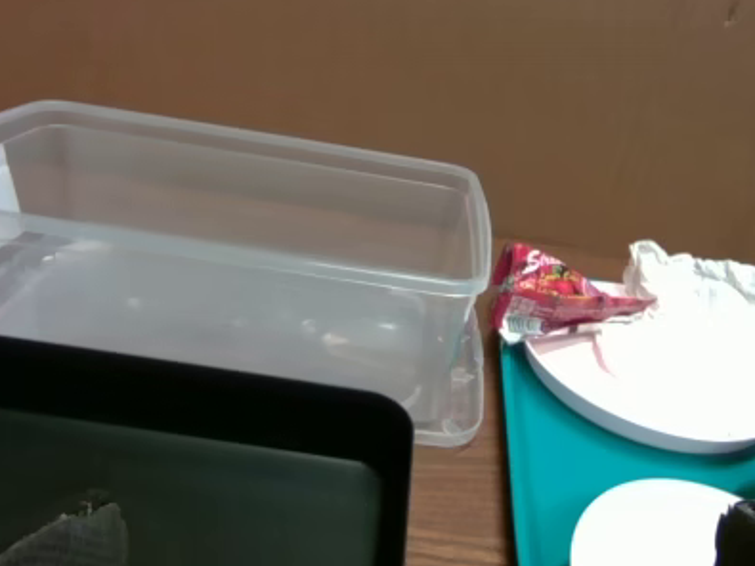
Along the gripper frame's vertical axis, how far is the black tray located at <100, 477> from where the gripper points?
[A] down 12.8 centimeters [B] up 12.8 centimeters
[A] down 12.8 centimeters

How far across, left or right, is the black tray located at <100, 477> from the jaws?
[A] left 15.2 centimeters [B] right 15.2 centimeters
[A] left 15.2 centimeters

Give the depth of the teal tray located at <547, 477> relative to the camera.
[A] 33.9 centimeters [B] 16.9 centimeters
[A] 33.9 centimeters

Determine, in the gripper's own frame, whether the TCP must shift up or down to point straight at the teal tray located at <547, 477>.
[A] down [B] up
[A] down

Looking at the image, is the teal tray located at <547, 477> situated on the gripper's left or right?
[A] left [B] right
[B] right

